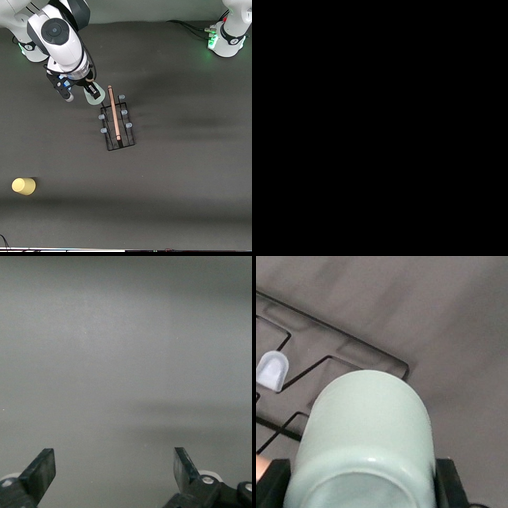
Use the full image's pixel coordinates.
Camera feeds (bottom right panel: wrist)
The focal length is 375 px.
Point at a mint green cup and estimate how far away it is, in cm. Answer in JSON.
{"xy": [361, 478], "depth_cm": 13.1}
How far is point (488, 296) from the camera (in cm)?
39.4
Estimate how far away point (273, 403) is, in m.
0.41
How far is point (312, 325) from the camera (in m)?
0.39
